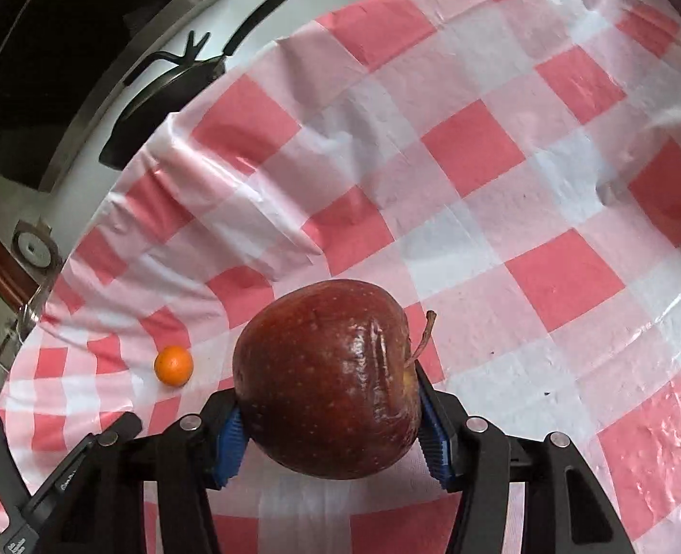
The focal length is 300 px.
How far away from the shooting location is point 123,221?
0.197 m

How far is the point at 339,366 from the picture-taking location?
7.5cm

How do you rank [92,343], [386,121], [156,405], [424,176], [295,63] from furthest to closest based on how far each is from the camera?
[92,343]
[156,405]
[424,176]
[386,121]
[295,63]

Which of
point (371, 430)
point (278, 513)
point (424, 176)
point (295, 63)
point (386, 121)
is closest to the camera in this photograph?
point (371, 430)

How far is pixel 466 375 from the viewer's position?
0.406 ft

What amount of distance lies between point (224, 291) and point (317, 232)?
10.6cm

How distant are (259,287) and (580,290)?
0.783 feet

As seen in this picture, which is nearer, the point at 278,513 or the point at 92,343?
the point at 278,513

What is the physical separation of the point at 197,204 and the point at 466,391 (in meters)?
0.203

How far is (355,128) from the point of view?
0.174 meters

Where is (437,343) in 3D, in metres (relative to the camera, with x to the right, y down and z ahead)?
(0.051, 0.034, 0.144)

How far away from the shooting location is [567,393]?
3.52 inches

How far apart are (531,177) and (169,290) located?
31.4 centimetres

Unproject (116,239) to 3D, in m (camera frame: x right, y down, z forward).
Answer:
(-0.201, -0.037, 0.208)

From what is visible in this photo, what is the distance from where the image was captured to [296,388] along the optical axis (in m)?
0.075

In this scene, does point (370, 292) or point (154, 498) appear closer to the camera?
point (370, 292)

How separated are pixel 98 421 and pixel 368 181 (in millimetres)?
395

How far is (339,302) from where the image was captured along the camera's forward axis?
8.2cm

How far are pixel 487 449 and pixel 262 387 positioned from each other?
66 mm

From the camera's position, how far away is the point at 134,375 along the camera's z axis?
0.280 m

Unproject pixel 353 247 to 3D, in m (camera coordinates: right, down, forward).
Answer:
(0.010, -0.023, 0.225)

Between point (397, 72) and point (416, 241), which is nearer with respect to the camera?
point (397, 72)

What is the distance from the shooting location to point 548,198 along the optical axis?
0.499 ft
